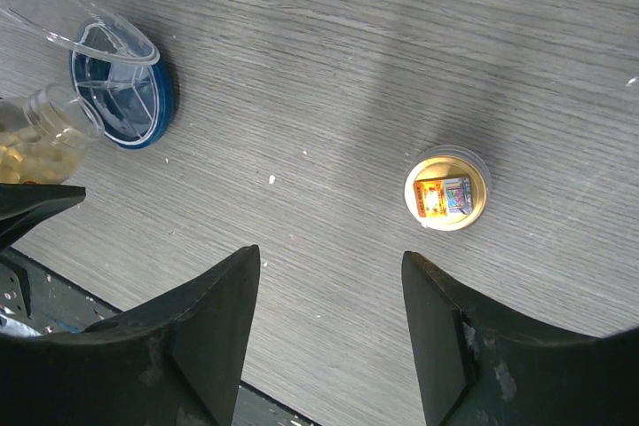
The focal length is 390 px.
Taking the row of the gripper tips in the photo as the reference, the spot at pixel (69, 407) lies below it.
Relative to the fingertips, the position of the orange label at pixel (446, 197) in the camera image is higher.
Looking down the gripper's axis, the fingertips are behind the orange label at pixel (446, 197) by 3.5 cm.
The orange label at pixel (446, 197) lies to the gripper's right.
